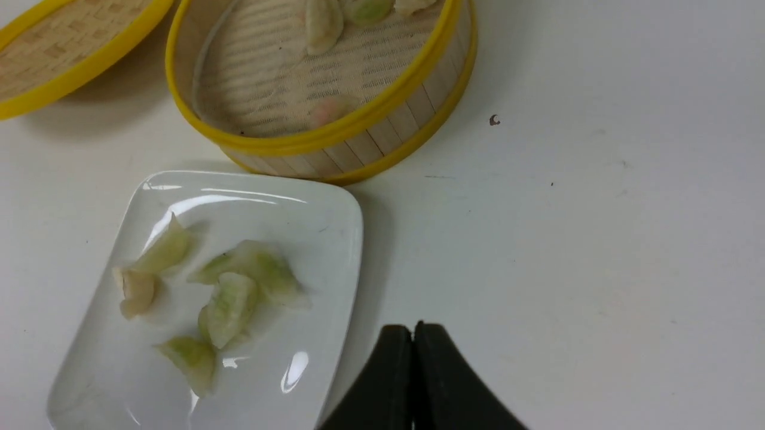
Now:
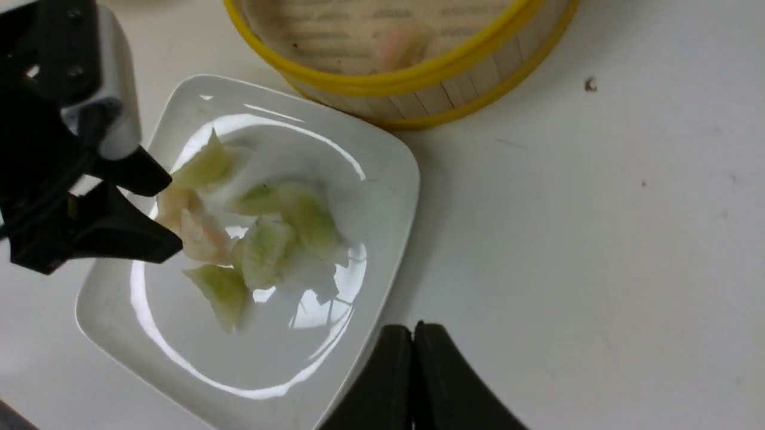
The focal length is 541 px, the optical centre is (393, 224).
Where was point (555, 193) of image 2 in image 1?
[482, 210]
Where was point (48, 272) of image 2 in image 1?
moved
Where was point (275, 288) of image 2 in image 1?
[242, 348]
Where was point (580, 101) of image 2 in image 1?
[489, 133]
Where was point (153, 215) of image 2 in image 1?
[120, 300]
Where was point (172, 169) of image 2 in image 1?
[136, 259]
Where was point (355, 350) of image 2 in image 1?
[326, 387]
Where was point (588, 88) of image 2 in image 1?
[493, 123]
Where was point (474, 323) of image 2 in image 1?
hidden
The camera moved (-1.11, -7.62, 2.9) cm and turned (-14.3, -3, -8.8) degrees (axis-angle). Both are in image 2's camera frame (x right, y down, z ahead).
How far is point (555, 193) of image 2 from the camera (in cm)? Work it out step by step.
Same point in image 1: (482, 210)
Lens distortion: small
With the camera's turn undone = (482, 210) rotated by (14.3, 3, 8.8) degrees = (527, 88)
Disparity in y = 88 − 193 = -105 px
Pixels from centre = 88 − 224 = -136 px
Depth = (focal length × move down − pixels from centre × move ahead) / disparity = (541 × (-7.62) − (-136) × 2.9) / (-105) = (-4122.42 − (-394.4)) / (-105) = -3728.02 / (-105) = 35.5 cm
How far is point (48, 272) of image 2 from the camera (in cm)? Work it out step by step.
Same point in image 1: it moved, so can't triangulate
Estimated depth ≈ 27.1 cm
